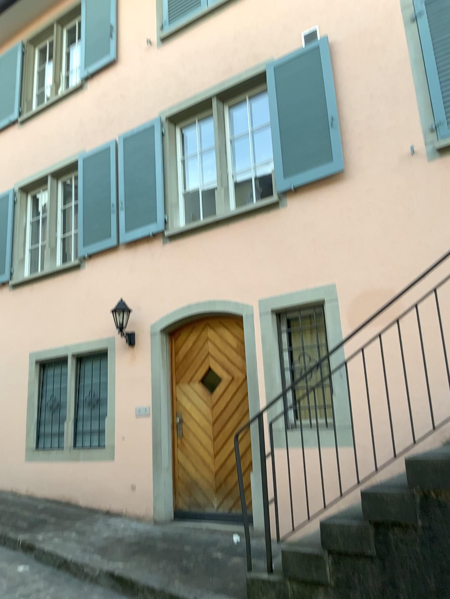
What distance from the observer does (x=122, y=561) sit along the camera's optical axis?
13.0 feet

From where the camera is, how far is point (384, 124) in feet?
14.8

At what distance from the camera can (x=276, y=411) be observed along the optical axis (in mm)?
4613

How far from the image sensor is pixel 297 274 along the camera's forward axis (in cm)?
475

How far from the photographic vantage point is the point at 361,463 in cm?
412

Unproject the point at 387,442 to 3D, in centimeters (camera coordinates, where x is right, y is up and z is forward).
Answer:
(129, -116, 403)

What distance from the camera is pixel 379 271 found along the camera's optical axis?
4316 millimetres

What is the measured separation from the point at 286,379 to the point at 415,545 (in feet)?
7.03

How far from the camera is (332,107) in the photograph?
15.6ft

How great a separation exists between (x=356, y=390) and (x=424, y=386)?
1.83 ft

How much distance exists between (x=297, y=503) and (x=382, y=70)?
3.92 metres

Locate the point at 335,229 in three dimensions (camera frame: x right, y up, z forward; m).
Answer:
(1.00, 0.63, 4.61)

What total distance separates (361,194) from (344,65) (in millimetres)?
1276

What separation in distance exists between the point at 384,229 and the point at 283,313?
1.23 m

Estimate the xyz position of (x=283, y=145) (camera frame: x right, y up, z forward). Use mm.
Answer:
(563, 1493, 4902)

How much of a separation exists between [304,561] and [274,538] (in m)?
0.28

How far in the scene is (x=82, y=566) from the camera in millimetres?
3949

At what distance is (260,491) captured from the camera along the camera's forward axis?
11.1 feet

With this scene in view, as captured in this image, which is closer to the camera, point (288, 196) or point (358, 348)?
point (358, 348)

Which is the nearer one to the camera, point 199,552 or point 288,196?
point 199,552
